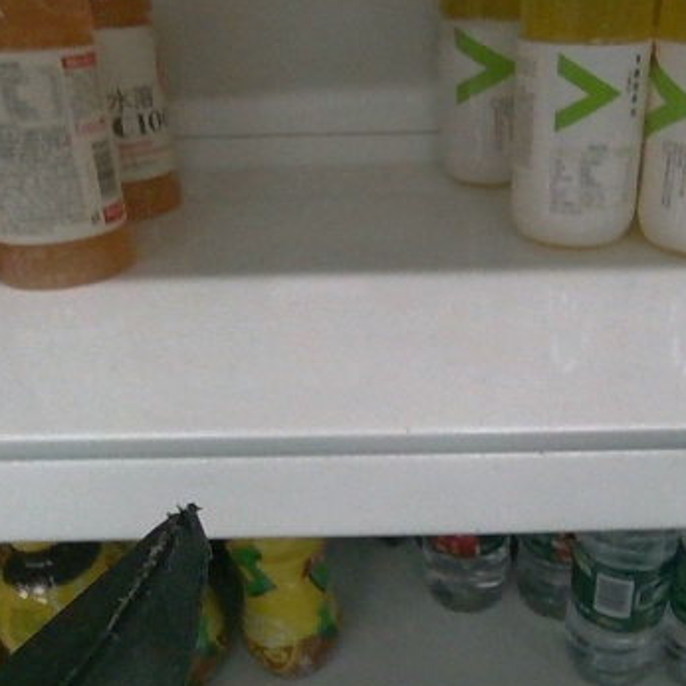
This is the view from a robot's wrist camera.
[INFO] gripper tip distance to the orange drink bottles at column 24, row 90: 33.3 centimetres
